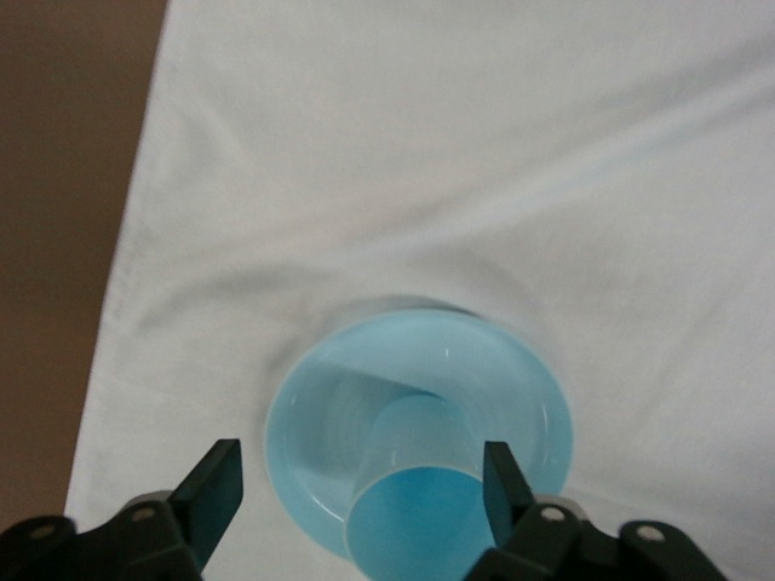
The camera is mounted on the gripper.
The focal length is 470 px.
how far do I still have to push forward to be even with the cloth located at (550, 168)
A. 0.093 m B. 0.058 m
A
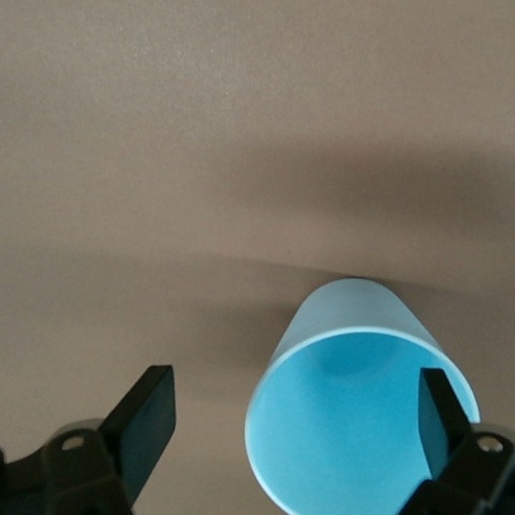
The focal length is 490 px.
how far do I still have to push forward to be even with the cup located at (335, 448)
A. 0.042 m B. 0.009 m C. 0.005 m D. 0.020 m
D
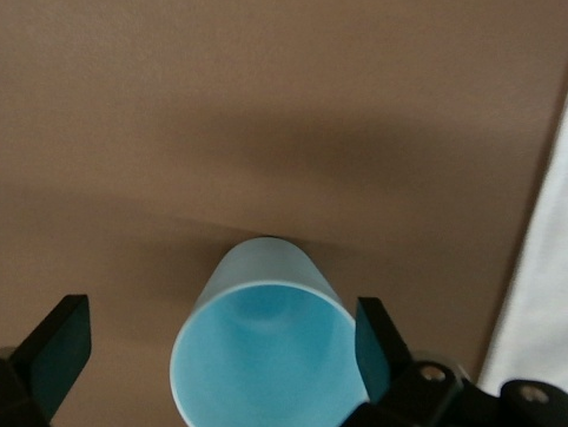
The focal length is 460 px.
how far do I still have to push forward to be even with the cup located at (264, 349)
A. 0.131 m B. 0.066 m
B
